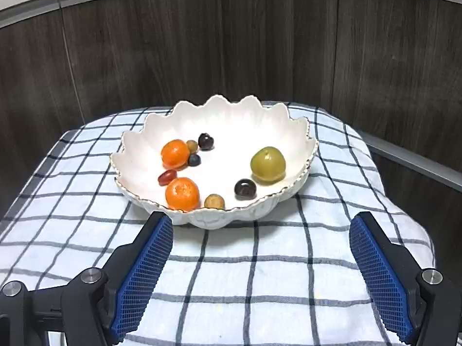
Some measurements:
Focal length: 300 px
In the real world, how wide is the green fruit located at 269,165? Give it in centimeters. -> ~4.6 cm
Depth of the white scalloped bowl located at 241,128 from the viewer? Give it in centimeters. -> ~50.5 cm
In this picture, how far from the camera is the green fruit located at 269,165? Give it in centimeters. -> ~39.2 cm
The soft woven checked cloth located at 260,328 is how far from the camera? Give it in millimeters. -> ~232 mm
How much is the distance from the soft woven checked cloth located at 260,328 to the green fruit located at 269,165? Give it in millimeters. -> ~209 mm
